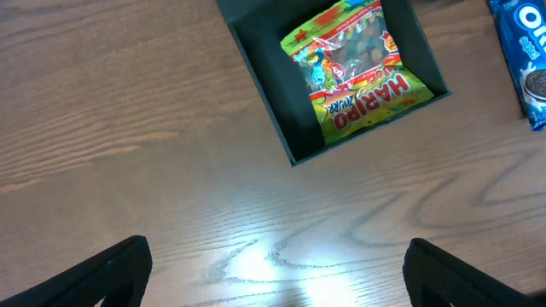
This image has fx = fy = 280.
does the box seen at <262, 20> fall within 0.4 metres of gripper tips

Yes.

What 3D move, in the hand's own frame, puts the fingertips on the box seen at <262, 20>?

Left by 0.015 metres, then up by 0.069 metres, then forward by 0.300 metres.

